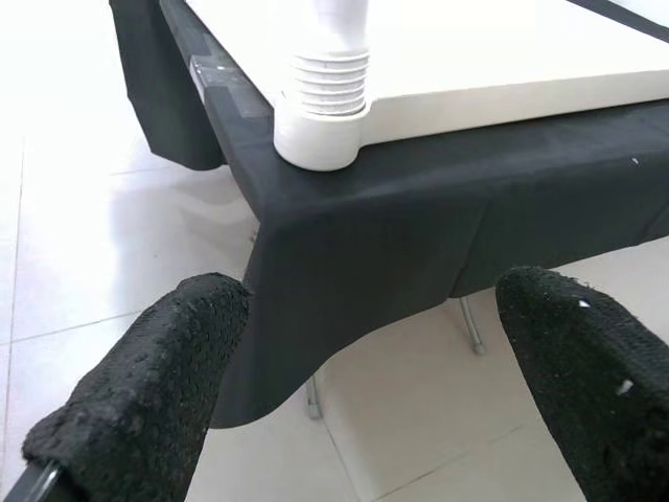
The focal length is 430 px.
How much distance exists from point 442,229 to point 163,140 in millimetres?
832

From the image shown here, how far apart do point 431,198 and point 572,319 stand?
8.52 inches

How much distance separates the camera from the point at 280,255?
26.0cm

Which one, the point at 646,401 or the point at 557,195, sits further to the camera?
the point at 557,195

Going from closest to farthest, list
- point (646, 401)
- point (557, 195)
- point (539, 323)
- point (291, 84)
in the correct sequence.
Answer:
1. point (646, 401)
2. point (539, 323)
3. point (291, 84)
4. point (557, 195)

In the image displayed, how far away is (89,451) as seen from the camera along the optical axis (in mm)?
53

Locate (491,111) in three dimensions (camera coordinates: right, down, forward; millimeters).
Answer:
(122, -111, 332)

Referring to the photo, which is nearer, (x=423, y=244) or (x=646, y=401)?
(x=646, y=401)

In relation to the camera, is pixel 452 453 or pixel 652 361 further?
pixel 452 453

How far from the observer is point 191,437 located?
71mm

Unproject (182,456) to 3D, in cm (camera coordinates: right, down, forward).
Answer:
(-2.5, 3.3, 6.7)

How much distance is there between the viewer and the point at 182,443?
0.221 ft

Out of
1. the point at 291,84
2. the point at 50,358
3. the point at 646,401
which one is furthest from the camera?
the point at 50,358

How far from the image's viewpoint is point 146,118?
0.929m

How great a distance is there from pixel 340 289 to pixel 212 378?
22.7 centimetres

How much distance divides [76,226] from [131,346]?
46.68 inches

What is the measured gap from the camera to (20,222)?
1.045 m

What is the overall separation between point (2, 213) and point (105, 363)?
50.21 inches

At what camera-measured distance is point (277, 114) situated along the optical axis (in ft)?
0.885

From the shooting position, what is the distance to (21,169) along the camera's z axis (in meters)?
1.169

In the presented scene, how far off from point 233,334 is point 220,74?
32.3cm

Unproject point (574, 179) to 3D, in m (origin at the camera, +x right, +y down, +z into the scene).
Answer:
(0.187, -0.058, 0.333)

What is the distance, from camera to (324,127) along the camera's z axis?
254 millimetres
